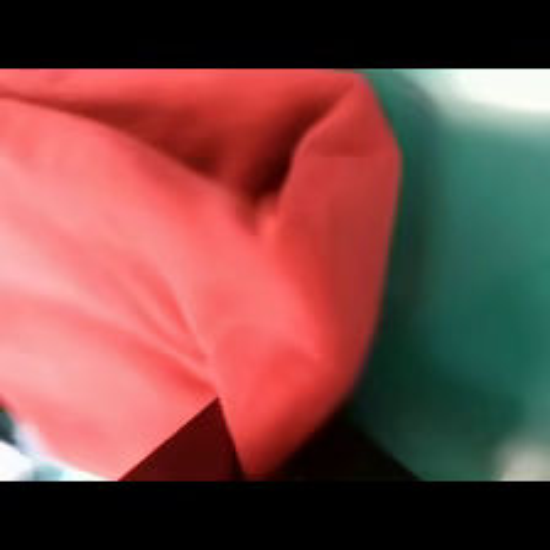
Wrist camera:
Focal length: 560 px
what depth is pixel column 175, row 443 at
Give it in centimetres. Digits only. 12.0
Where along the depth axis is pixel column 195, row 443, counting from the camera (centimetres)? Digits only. 12.0
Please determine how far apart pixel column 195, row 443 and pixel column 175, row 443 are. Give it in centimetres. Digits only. 0.4
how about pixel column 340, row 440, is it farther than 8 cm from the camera yes
